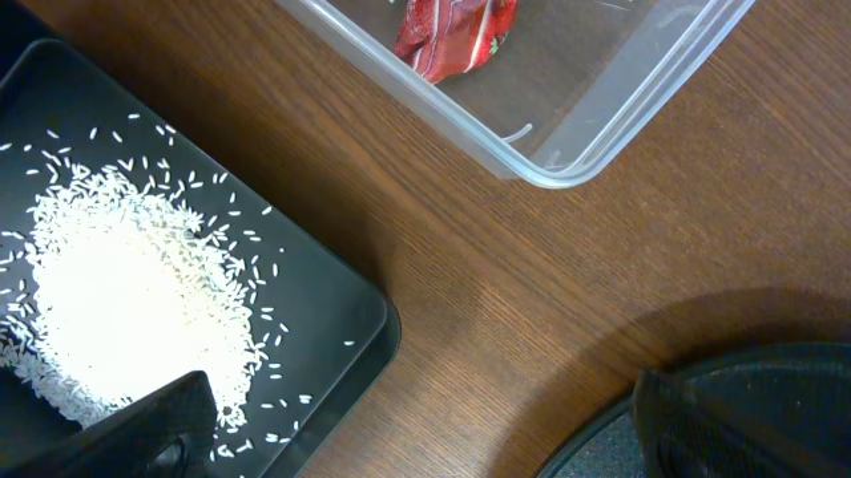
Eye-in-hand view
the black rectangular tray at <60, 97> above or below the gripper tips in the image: Above.
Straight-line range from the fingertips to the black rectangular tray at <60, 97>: 10.6 in.
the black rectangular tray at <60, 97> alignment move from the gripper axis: Left: 8.0 in, up: 1.5 in.
